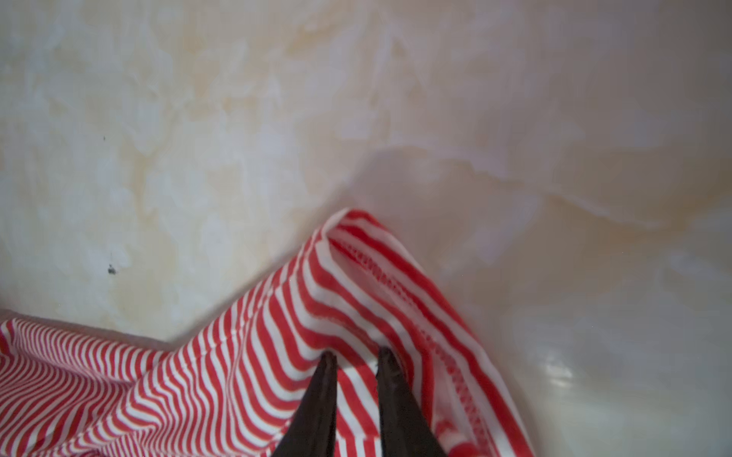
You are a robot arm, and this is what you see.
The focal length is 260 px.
> Give the horizontal offset in the image from the fingertips to the striped cloth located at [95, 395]. (Unit: m) No need to be exact. Just the number. Use signs: + is right.
-0.20
> What's the camera depth reading for the striped cloth in m? No need to be exact. Just the number.
0.19
